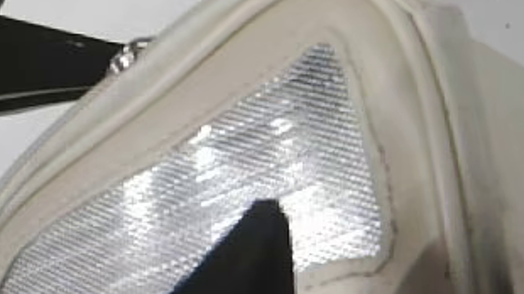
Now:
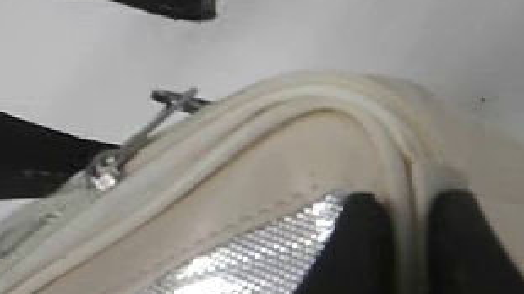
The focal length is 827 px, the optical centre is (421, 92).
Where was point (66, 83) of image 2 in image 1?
[88, 10]
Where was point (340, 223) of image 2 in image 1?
on the gripper
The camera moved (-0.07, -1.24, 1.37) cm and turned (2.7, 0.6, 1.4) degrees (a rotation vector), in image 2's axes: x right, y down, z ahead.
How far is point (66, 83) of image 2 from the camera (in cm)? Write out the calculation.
Same point in image 1: (88, 10)
Lens distortion: small
Without the rotation = (88, 10) rotated by (-2.7, -0.6, -1.4) degrees = (78, 57)
Shift in y = 57 - 83 = -26 px
Pixels from centre = 57 - 92 = -35 px
Depth = (focal length * move down - pixels from centre * move ahead) / shift = (827 * (-1.24) - (-35) * 1.37) / (-26) = (-1025.48 - (-47.95)) / (-26) = -977.53 / (-26) = 37.6 cm
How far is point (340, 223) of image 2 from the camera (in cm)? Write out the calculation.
Same point in image 1: it moves with the camera, so can't triangulate
Depth by eye: about 10.8 cm
